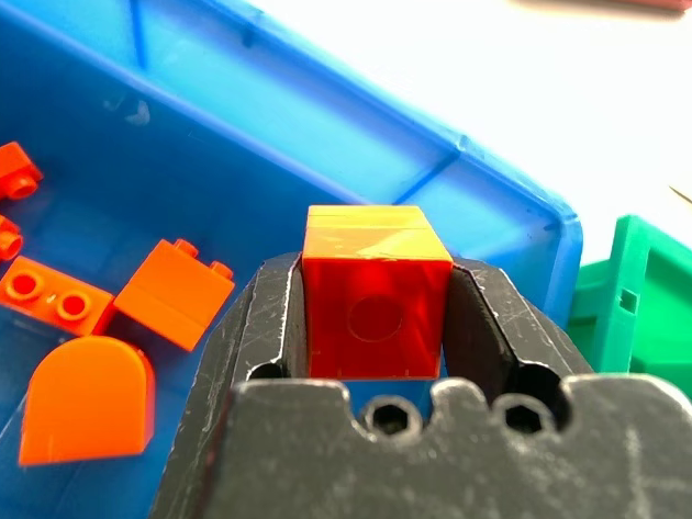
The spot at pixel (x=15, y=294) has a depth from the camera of 0.132 m.
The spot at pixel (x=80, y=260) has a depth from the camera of 0.160 m.
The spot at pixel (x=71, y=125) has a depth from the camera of 0.173 m.
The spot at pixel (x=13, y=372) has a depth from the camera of 0.141 m.
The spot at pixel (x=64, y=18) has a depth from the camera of 0.169 m.
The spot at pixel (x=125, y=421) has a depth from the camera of 0.124 m.
